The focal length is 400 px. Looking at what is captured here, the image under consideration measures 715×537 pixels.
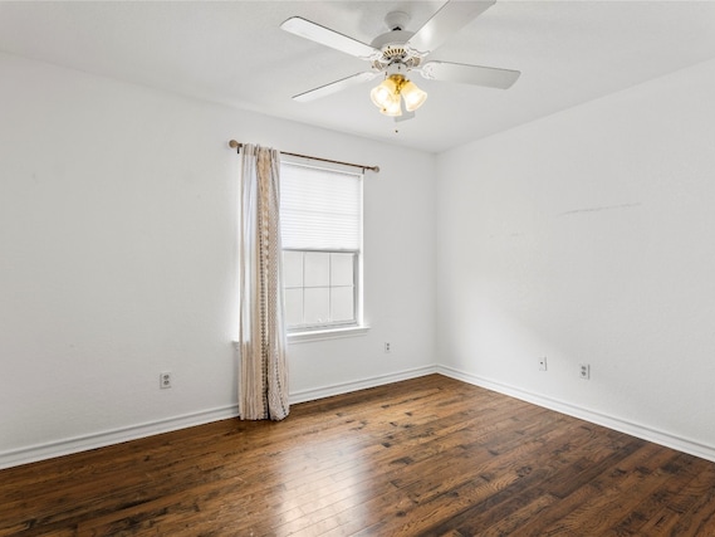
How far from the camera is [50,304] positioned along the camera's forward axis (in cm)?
261

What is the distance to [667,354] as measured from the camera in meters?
2.78

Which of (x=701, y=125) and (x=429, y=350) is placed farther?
(x=429, y=350)

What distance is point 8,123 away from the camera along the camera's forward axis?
8.19 ft

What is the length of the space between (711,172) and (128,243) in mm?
4015

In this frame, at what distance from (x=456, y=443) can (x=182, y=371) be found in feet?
6.99

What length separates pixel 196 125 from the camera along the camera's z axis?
3154 millimetres

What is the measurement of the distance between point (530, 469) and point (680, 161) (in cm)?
230

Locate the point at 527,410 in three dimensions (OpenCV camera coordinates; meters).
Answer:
(1.47, 1.23, 3.44)

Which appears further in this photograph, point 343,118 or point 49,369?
point 343,118

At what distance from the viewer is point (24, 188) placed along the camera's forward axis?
99.9 inches

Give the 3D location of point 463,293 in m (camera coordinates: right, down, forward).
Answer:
(1.16, 0.28, 4.36)

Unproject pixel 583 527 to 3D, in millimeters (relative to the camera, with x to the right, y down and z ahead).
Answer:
(1096, 1255, 1921)

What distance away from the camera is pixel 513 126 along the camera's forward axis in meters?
3.76

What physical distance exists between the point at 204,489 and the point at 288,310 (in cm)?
172

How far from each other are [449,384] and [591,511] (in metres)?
2.17

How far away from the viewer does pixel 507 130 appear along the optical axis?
152 inches

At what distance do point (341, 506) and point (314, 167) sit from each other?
2780 millimetres

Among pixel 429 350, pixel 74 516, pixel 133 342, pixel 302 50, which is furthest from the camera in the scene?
pixel 429 350

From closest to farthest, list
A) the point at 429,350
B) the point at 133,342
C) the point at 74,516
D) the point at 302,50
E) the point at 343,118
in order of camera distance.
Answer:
the point at 74,516
the point at 302,50
the point at 133,342
the point at 343,118
the point at 429,350

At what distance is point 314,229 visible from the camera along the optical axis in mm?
3780

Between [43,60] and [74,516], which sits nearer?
[74,516]

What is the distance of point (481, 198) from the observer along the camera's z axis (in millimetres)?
4139
